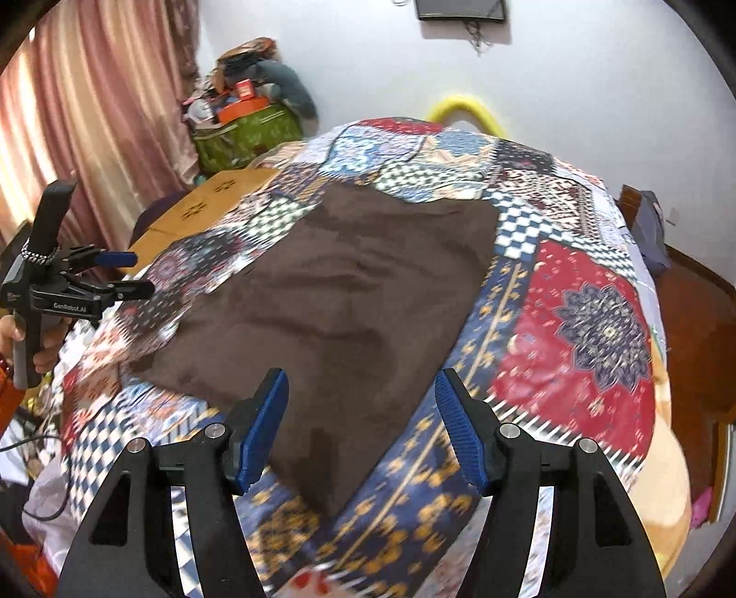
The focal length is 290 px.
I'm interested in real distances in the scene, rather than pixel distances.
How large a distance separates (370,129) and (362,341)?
0.653 meters

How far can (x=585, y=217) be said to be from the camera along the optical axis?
1.234 feet

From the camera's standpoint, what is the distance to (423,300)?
24.3 cm

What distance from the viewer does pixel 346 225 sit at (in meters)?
0.337

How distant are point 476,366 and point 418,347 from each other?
4.8 cm

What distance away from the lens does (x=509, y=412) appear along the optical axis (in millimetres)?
179

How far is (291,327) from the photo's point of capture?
0.230 meters

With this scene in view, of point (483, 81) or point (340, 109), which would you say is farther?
point (340, 109)

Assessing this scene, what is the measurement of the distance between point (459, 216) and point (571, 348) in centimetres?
20.4

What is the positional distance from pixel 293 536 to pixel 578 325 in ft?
0.867

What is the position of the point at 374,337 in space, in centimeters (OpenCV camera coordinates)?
(0.5, 3.0, 22.4)

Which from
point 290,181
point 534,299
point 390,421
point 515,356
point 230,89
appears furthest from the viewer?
point 230,89

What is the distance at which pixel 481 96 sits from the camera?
1.013 meters

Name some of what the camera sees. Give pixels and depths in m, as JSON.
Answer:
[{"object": "patterned patchwork bedspread", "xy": [595, 322], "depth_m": 0.197}, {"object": "plain dark-brown garment", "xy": [350, 304], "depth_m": 0.249}]

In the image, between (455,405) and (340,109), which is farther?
(340,109)

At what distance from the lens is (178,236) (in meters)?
0.613

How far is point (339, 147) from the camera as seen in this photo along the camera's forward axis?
640 mm

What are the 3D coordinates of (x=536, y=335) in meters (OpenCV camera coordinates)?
(0.136, 0.029, 0.201)
